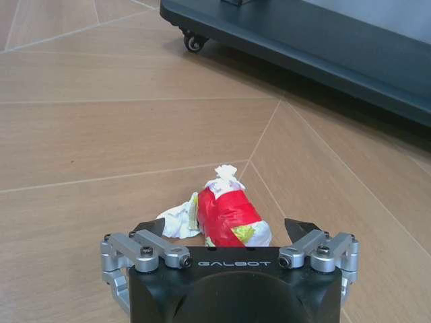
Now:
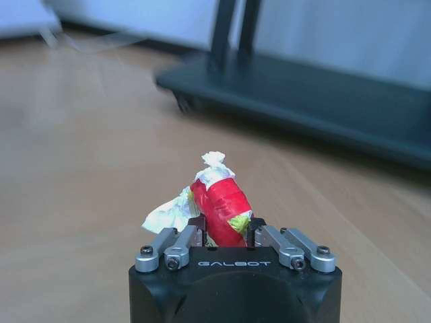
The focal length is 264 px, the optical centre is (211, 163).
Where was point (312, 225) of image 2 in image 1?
[328, 187]
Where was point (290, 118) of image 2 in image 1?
[315, 65]
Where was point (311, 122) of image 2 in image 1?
[339, 72]
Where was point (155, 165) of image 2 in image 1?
[157, 108]
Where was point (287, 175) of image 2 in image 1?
[303, 131]
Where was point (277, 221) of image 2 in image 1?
[293, 183]
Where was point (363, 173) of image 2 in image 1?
[384, 136]
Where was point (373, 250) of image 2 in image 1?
[392, 219]
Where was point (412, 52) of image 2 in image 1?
out of view
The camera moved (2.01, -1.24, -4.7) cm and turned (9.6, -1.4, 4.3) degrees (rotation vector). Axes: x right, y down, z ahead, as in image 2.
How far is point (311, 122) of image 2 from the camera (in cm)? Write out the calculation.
In image 1: (339, 72)
Lens distortion: small
Corrected for the turn = (339, 72) rotated by (-9.6, 1.4, -4.3) degrees = (336, 109)
Shift in x = 336 − 311 = 25 px
Pixels from centre = 336 − 211 = 125 px
Depth = (focal length × move right − pixels from centre × move ahead) / shift = (264 × 2.01 − 125 × (-4.7)) / 25 = (530.64 − (-587.5)) / 25 = 1118.14 / 25 = 44.7 cm
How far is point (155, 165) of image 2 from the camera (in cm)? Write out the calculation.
In image 1: (157, 108)
Lens distortion: small
Corrected for the turn = (157, 108) rotated by (-9.6, 1.4, -4.3) degrees = (162, 157)
Shift in y = 157 − 165 = -8 px, too small to triangulate
Estimated depth ≈ 42.6 cm
